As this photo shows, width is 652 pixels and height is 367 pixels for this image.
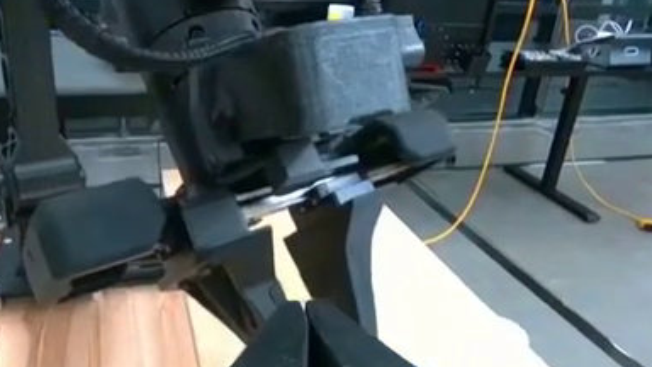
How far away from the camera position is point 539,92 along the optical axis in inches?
157.26

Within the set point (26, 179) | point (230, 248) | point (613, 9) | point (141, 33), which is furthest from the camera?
point (613, 9)

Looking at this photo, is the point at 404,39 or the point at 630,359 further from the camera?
the point at 630,359

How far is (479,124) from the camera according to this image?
153.82 inches

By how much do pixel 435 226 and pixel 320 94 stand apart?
2.585m

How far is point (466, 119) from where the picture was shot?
3879mm

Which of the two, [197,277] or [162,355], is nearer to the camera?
[197,277]

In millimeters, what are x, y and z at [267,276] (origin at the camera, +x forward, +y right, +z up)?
(215, -24, -37)

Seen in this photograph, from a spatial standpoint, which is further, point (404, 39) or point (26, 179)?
point (26, 179)

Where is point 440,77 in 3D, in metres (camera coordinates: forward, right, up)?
(2.337, 0.452, 0.424)

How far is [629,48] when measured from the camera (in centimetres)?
268.3

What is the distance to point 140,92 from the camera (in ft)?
2.900

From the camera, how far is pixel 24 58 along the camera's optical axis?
1.524 ft

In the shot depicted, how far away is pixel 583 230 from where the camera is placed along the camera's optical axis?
283.5cm

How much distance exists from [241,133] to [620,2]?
480.8cm

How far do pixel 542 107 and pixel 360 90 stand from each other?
4179mm

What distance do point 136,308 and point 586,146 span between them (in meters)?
3.982

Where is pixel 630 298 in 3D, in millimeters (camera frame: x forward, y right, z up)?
(2290, 1192, -459)

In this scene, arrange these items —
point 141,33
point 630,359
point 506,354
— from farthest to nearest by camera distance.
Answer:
point 630,359 → point 506,354 → point 141,33

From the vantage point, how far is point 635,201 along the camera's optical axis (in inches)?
125.33

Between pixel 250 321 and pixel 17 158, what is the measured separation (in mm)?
413

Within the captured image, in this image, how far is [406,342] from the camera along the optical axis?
32.9 centimetres

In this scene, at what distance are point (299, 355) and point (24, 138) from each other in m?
0.524
